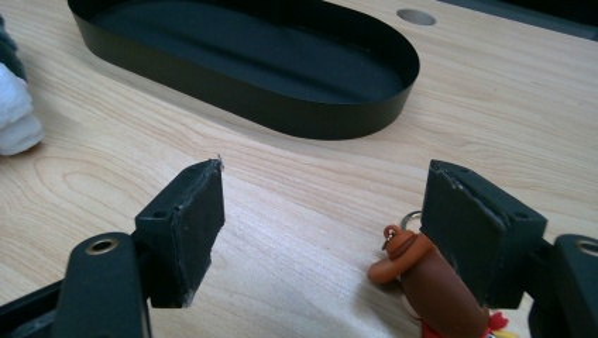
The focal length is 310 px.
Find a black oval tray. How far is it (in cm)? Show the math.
Position in the image: (298, 64)
Opposite edges: (129, 69), (418, 69)
Span in the image = 418 - 129 = 289 px
Actual span ≈ 22.0 cm
Depth = focal length × actual span / span in the image = 310 × 22.0 / 289 = 23.6 cm
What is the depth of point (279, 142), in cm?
19.9
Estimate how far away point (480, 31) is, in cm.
36.7
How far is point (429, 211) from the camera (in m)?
0.10
